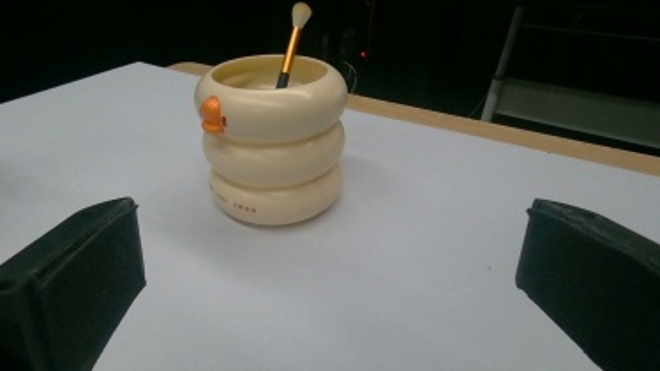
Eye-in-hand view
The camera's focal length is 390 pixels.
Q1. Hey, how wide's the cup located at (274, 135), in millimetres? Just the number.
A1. 93

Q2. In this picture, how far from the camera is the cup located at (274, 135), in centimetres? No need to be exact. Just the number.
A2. 23

